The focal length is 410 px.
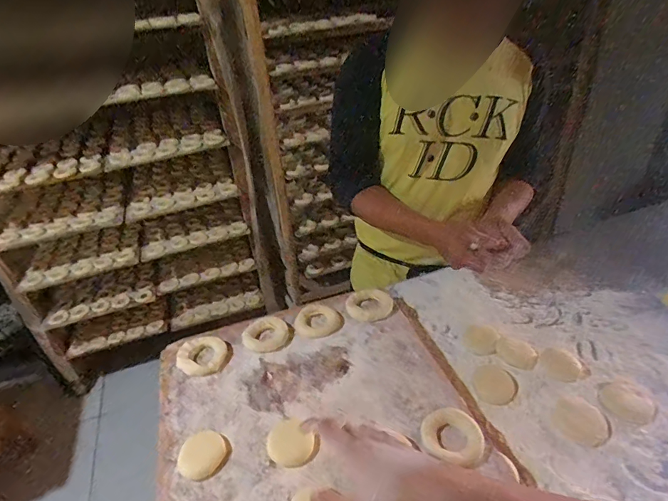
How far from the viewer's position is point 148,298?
66.47 inches

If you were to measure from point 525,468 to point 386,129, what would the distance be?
24.66 inches

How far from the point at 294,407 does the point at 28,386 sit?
5.373 feet

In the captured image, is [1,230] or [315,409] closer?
[315,409]

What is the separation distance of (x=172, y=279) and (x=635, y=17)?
1.769 meters

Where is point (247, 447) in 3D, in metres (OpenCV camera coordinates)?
(-0.118, 0.270, 0.564)

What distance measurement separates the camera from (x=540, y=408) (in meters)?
0.616

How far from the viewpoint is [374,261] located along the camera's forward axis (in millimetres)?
1015

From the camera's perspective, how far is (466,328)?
0.769 metres

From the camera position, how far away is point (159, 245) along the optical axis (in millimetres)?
1562

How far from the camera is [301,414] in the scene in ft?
1.953

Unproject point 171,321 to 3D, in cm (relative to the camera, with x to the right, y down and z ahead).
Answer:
(-70.4, 30.8, 179.3)

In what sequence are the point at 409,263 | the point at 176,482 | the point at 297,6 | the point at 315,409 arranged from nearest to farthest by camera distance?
the point at 176,482 → the point at 315,409 → the point at 409,263 → the point at 297,6

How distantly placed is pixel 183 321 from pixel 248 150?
824 millimetres

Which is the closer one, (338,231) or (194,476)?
(194,476)

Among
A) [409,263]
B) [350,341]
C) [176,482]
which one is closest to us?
[176,482]

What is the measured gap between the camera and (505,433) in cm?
59.2

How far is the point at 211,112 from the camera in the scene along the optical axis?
144.1cm

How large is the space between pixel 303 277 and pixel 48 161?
1.090m

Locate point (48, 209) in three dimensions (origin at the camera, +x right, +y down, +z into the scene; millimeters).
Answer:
(-1042, -150, 1507)

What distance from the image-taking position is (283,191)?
5.382 ft

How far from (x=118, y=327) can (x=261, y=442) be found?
1.523 meters

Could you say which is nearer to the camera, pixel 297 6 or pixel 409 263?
pixel 409 263
